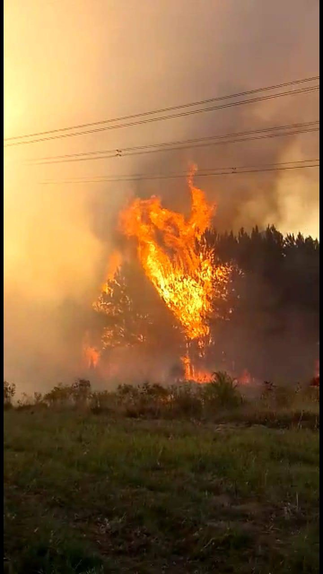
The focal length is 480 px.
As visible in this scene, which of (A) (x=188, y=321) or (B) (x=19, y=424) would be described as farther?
(A) (x=188, y=321)

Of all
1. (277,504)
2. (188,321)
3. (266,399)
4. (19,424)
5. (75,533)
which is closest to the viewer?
(75,533)

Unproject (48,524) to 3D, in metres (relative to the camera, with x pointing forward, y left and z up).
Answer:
(6.55, 1.55, -3.27)

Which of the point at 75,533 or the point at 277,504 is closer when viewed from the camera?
the point at 75,533

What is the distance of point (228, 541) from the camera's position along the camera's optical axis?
6.61m

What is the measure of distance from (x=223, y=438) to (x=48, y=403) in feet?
33.8

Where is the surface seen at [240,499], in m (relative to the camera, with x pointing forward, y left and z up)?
(8.27, -1.37, -3.70)

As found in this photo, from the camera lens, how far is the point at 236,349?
159 ft

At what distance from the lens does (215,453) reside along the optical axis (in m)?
10.6

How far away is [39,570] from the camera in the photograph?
548 centimetres

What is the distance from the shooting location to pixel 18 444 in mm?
11391

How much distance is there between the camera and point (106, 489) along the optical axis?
820 cm

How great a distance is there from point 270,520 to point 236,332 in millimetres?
42001

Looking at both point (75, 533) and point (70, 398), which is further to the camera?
point (70, 398)

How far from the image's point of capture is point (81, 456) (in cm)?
1016

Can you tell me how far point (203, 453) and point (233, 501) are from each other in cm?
239

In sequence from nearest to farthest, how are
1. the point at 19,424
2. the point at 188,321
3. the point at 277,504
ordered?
the point at 277,504 < the point at 19,424 < the point at 188,321

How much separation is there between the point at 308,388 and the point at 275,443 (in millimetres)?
12870

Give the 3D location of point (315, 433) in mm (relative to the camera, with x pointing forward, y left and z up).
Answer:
(13695, -4423, -4234)

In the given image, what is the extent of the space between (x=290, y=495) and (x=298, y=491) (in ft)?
0.78

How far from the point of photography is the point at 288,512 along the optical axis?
7703 millimetres

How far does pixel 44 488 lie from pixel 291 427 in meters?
8.67

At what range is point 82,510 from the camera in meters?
7.46
